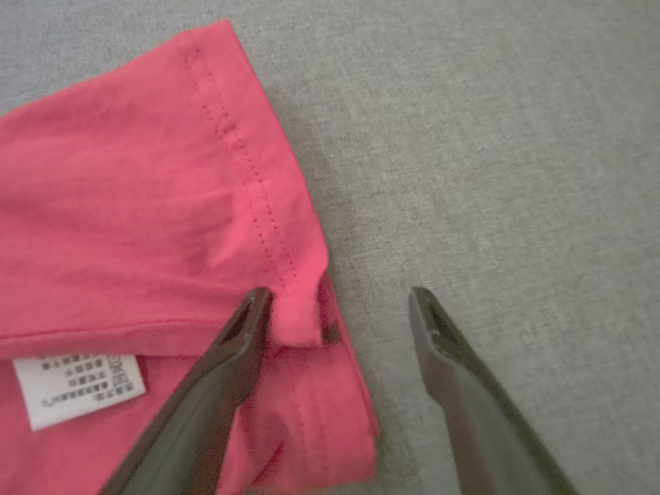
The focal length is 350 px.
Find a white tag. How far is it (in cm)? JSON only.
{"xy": [71, 384], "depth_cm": 9.0}
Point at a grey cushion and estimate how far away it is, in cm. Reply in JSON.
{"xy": [536, 126], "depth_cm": 12.7}
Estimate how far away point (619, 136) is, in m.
0.127
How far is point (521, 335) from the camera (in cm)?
10.4
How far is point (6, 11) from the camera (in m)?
0.152
